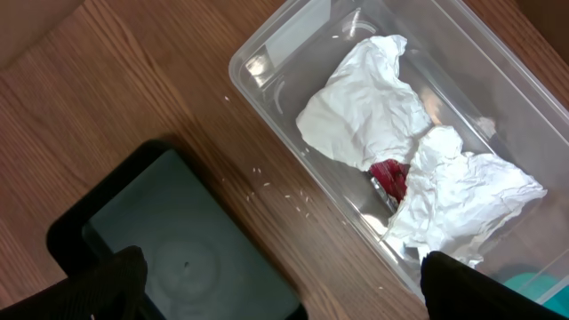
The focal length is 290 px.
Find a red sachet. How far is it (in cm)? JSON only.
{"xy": [388, 176], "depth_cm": 30.8}
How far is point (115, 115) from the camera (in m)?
0.364
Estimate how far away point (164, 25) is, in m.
0.362
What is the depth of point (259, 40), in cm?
34.6
